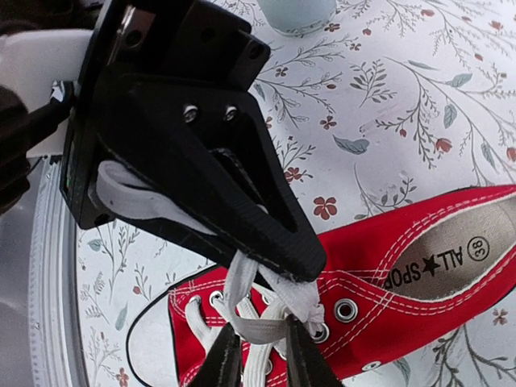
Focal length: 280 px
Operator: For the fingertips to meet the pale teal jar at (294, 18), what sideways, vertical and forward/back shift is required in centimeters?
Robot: Right: 3.5 centimeters, up: 14.4 centimeters, forward: 22.4 centimeters.
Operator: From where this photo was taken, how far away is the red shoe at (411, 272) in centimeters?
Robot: Around 12.1 centimeters.
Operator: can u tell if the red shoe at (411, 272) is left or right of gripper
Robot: Right.
